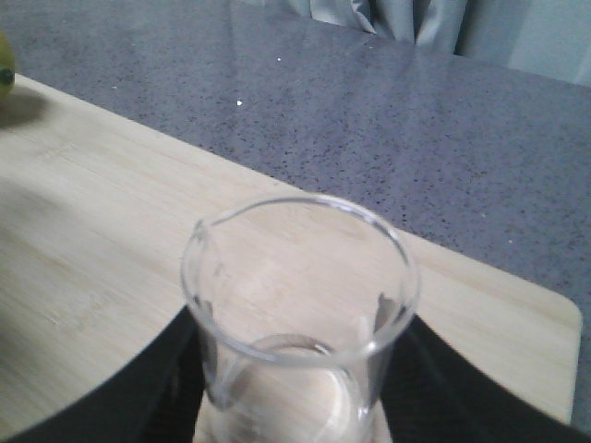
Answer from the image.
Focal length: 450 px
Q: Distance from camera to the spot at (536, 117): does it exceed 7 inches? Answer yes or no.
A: yes
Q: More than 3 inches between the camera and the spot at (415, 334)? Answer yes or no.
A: yes
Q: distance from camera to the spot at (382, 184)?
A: around 10.3 inches
